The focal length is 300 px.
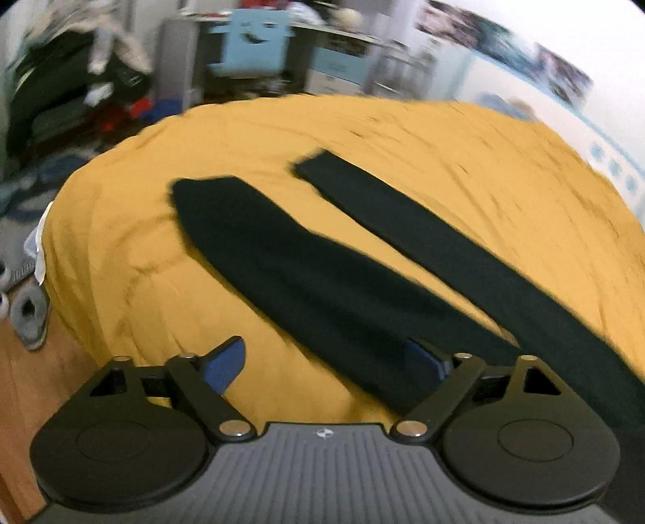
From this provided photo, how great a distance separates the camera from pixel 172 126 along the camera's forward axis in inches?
15.03

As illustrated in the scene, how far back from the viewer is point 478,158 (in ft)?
2.602

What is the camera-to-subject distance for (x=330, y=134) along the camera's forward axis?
536 millimetres

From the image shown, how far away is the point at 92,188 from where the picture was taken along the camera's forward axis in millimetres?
262

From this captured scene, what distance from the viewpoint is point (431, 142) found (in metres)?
0.711

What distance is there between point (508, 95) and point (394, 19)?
911mm

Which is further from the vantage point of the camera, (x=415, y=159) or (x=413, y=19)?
(x=413, y=19)

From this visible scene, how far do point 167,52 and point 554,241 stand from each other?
2.306 m

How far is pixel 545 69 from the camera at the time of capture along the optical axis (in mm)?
1239

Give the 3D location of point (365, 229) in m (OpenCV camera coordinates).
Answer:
(0.052, -0.050, 0.381)

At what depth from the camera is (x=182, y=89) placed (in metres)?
1.561

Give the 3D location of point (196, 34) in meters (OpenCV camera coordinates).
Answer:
(-0.772, -1.417, 1.311)

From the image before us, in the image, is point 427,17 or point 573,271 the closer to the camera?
point 573,271

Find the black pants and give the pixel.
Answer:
(323, 290)

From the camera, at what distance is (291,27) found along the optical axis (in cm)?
162.9

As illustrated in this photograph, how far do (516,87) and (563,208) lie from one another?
111.2 centimetres

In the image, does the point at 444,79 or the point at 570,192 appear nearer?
the point at 570,192

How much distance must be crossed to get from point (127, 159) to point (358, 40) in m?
1.894
